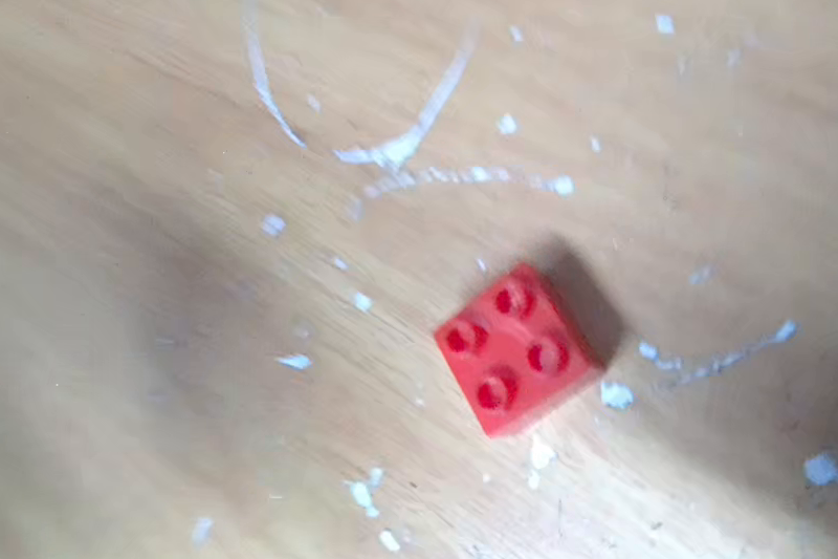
The estimated depth of the small red lego brick at (512, 345) from the camera is 0.18 metres.
A grasp on the small red lego brick at (512, 345) requires a jaw opening of about 0.03 metres.
